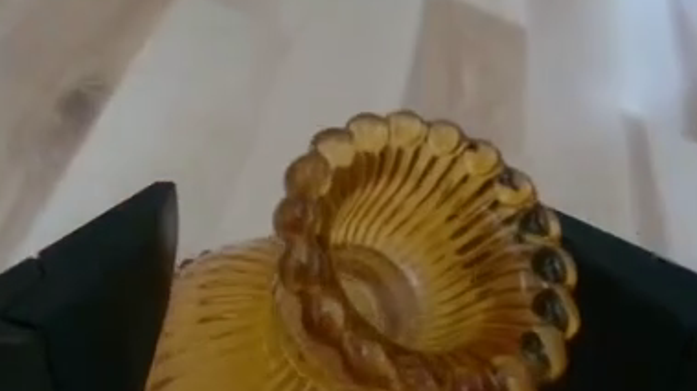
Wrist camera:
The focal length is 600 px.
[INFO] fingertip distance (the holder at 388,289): 2 cm
